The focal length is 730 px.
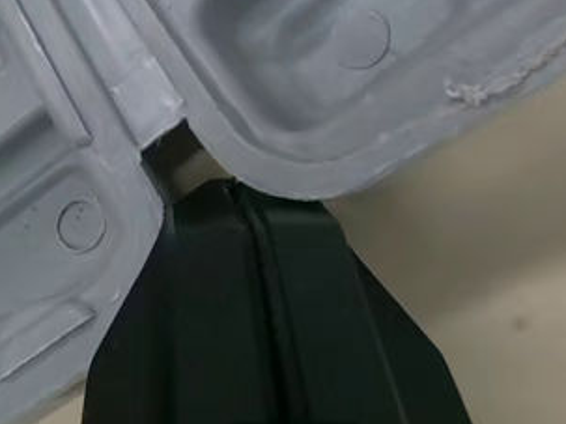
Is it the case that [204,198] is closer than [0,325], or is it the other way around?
[204,198]

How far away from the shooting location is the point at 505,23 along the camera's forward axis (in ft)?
0.267

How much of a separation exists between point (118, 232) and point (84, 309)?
0.42 inches

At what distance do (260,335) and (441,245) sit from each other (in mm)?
50

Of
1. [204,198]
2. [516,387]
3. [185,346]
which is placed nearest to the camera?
[185,346]

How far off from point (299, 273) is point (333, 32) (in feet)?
0.135

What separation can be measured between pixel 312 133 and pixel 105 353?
0.034m

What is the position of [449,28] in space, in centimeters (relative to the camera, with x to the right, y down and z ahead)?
(2.1, -2.3, 9.5)

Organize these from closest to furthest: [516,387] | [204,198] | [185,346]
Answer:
[185,346], [204,198], [516,387]

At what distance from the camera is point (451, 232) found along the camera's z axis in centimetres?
10.9

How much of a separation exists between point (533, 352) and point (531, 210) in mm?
19

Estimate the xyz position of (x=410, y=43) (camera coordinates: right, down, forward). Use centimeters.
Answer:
(1.6, -2.2, 9.9)

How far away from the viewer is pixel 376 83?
0.090m

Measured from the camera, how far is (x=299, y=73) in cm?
10.0

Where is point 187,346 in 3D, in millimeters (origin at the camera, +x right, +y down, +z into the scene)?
(-8, 11, 64)

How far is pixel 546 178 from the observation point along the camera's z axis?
10.8cm

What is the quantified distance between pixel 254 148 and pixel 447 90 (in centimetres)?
2.1

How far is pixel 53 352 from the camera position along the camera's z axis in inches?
3.63

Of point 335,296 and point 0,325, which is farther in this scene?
point 0,325

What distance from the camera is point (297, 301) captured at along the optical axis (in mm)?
69

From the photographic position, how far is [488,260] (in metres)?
0.110

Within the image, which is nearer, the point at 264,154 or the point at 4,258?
the point at 264,154

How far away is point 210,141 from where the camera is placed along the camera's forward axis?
8.6 cm
